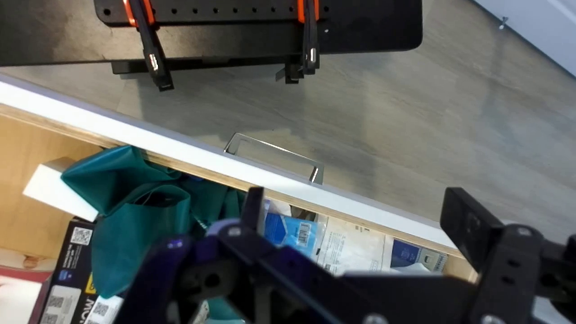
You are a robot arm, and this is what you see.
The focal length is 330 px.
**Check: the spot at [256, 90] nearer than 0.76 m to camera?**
no

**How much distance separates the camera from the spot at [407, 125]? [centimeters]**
roughly 141.2 cm

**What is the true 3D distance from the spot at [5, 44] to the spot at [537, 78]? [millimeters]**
roughly 1944 mm

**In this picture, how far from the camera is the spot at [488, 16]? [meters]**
roughly 1.456 m

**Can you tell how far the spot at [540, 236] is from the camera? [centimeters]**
roughly 11.3 cm

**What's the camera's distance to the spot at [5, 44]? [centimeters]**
roughly 39.3 cm

